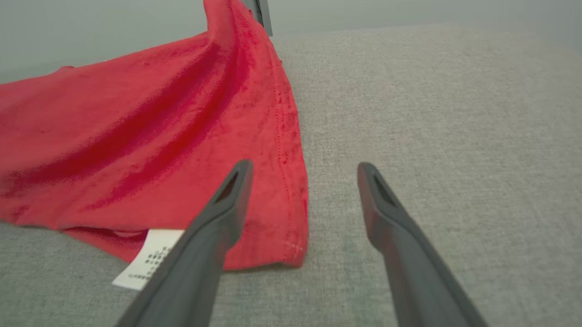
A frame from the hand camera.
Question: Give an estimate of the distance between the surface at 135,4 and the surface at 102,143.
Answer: 60.3 centimetres

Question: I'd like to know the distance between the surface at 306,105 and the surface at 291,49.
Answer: 12.8 centimetres

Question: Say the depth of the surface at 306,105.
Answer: 21.2 centimetres

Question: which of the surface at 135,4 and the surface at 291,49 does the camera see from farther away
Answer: the surface at 135,4

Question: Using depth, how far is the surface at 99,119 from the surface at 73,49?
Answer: 72.0 centimetres

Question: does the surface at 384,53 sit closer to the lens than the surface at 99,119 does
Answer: no

